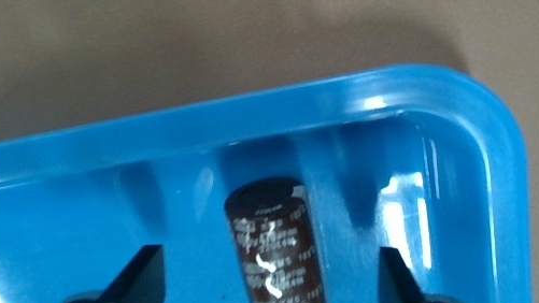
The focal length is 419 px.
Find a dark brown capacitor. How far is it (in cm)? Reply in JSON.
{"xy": [277, 268], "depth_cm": 13.8}
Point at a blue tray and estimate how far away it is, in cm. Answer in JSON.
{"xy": [455, 101], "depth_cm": 11.7}
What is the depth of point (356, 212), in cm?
16.2
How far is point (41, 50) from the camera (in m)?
0.148
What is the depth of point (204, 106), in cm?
11.9
